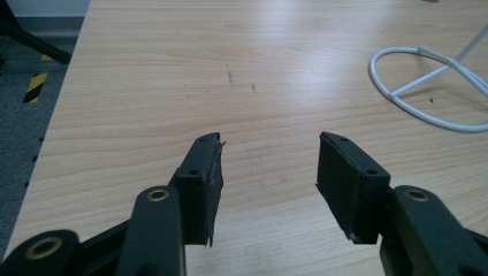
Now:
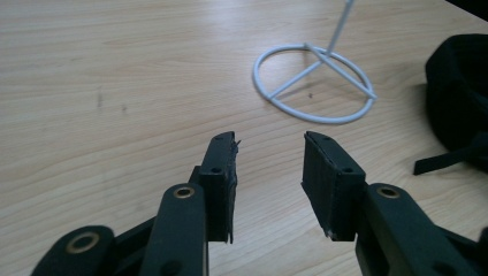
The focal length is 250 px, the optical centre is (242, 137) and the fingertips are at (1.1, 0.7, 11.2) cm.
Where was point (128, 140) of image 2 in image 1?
[262, 117]
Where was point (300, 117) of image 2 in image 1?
[426, 120]
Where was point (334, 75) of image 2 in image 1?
[454, 83]
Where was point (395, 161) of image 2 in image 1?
out of view
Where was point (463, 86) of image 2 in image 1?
out of view
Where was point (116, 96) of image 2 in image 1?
[244, 74]
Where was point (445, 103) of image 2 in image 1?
out of view
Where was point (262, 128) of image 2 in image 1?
[387, 124]
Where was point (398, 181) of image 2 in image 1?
out of view
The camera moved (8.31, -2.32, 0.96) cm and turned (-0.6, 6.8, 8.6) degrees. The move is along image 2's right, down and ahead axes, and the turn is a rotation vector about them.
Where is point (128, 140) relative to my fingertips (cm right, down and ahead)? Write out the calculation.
Same point in image 1: (262, 117)
Lens distortion: small
Corrected for the turn = (262, 117) rotated by (0.6, -6.8, -8.6) degrees = (229, 114)
Disparity in x = 229 - 128 = 101 px
Pixels from centre = 229 - 242 = -13 px
Depth = (focal length * move right - pixels from centre * move ahead) / disparity = (250 * 8.31 - (-13) * 0.96) / 101 = (2077.5 - (-12.48)) / 101 = 2089.98 / 101 = 20.7 cm
Right of the camera = (x - centre x) * depth / focal length = (128 - 242) * 20.7 / 250 = -9.4 cm
Down from the camera = (y - centre y) * depth / focal length = (140 - 137) * 20.7 / 250 = 0.2 cm
From the fingertips = (right, down, depth) - fingertips = (-9.4, 0.2, 20.7) - (1.1, 0.7, 11.2) = (-10.5, -0.5, 9.5) cm
Between the fingers? no
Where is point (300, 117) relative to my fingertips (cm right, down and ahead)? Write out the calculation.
Same point in image 1: (426, 120)
Lens distortion: small
Corrected for the turn = (426, 120) rotated by (0.6, -6.8, -8.6) degrees = (380, 95)
Disparity in x = 380 - 300 = 80 px
Pixels from centre = 380 - 242 = 138 px
Depth = (focal length * move right - pixels from centre * move ahead) / disparity = (250 * 8.31 - 138 * 0.96) / 80 = (2077.5 - 132.48) / 80 = 1945.02 / 80 = 24.3 cm
Right of the camera = (x - centre x) * depth / focal length = (300 - 242) * 24.3 / 250 = 5.6 cm
Down from the camera = (y - centre y) * depth / focal length = (117 - 137) * 24.3 / 250 = -1.9 cm
From the fingertips = (right, down, depth) - fingertips = (5.6, -1.9, 24.3) - (1.1, 0.7, 11.2) = (4.5, -2.6, 13.1) cm
Between the fingers? no
